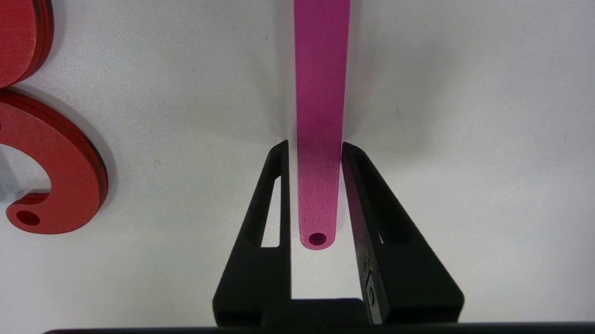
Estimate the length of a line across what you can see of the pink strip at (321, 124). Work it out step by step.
Physical size ≈ 1.7 cm
Opposite edges: (296, 124), (342, 124)
Size in the image = 342 − 296 = 46 px
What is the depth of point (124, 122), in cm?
12.2
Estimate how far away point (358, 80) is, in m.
0.11
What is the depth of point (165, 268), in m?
0.17
